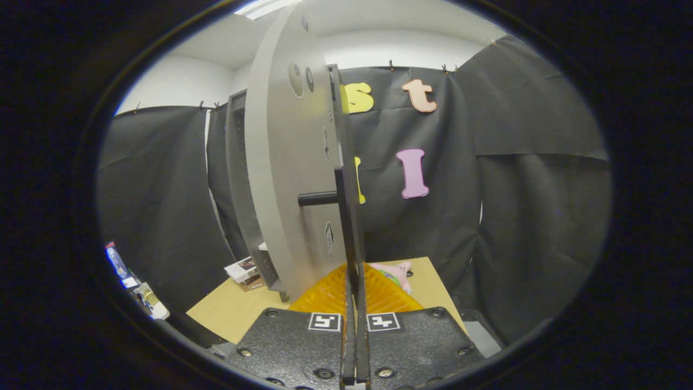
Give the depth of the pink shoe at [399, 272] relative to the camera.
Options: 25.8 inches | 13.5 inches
25.8 inches

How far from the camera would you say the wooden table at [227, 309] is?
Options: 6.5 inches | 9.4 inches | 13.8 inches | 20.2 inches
20.2 inches

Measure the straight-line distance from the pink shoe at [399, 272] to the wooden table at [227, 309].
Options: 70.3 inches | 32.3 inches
32.3 inches

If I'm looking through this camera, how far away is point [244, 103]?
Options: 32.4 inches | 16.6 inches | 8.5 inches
16.6 inches

